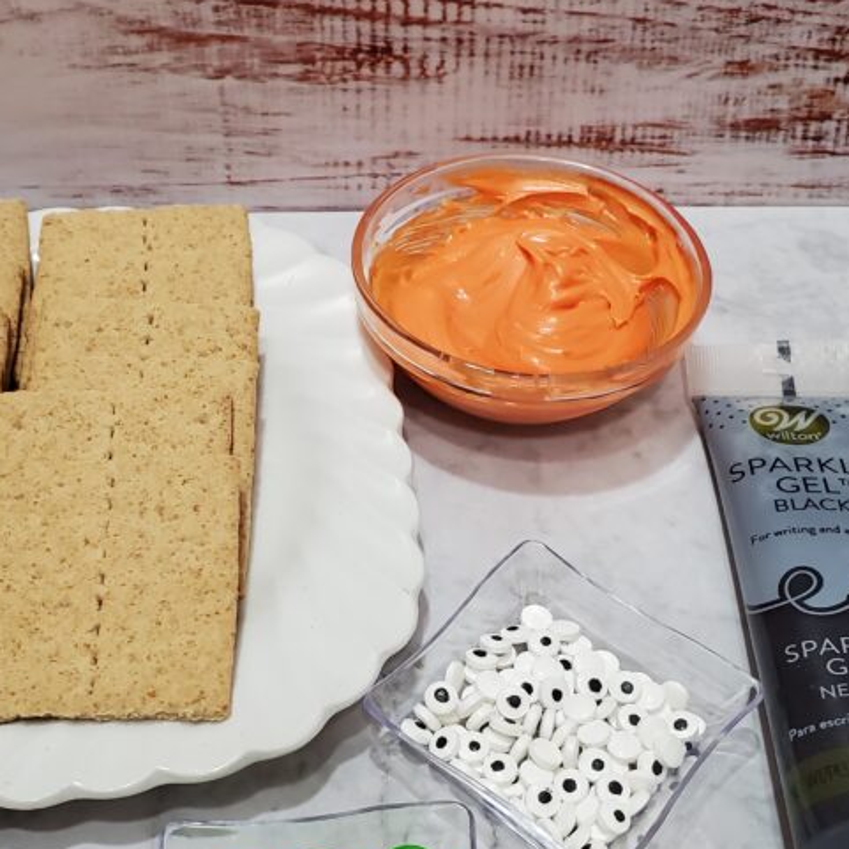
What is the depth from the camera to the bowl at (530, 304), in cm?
36.0
